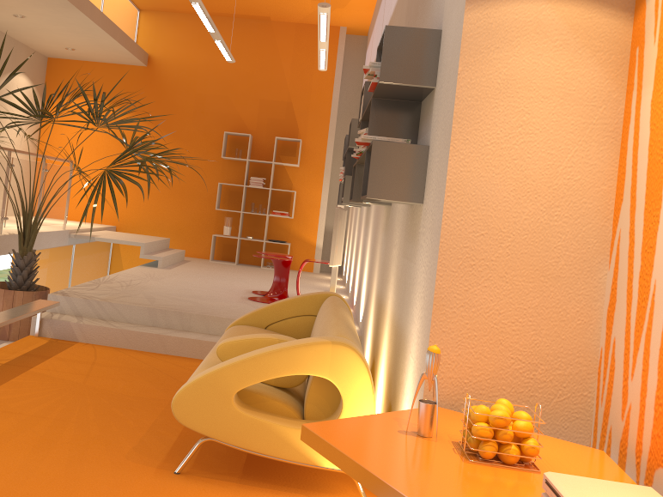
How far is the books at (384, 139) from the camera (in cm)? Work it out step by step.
Opposite edges: (355, 140), (410, 140)
Actual size ~ 26.8 cm
Size in pixels = 410 - 355 = 55 px
Focal length ~ 760 px
Depth = focal length * actual size / size in pixels = 760 * 26.8 / 55 = 370.3 cm
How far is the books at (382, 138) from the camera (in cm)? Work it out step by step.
Opposite edges: (360, 137), (411, 142)
Actual size ~ 24.6 cm
Size in pixels = sqrt((411 - 360)**2 + (142 - 137)**2) = 51 px
Depth = focal length * actual size / size in pixels = 760 * 24.6 / 51 = 366.6 cm
